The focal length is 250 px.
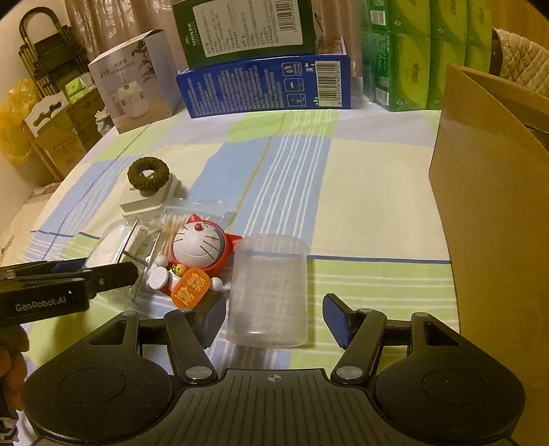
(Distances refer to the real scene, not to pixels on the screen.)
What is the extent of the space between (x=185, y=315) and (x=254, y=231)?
0.448 ft

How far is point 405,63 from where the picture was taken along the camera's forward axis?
0.272 metres

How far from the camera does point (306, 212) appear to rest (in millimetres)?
229

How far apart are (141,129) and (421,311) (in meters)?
0.535

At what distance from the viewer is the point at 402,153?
26.4 cm

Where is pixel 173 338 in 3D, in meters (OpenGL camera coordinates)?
(-0.032, -0.033, -0.074)

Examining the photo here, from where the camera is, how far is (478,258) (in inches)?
4.84

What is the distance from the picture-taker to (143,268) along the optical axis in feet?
0.619

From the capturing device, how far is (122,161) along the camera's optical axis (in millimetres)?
360

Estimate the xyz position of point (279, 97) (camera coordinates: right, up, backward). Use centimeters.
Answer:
(0.9, 21.5, -35.2)

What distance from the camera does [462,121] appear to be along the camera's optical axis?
5.29 inches

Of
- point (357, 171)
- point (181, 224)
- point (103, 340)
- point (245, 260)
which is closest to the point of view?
point (103, 340)

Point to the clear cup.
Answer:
(269, 292)

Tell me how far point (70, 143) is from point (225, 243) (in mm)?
1134

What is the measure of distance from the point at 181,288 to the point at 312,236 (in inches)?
4.39

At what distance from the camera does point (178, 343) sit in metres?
0.072

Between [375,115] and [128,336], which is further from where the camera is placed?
[375,115]

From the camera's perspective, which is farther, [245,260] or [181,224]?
[181,224]
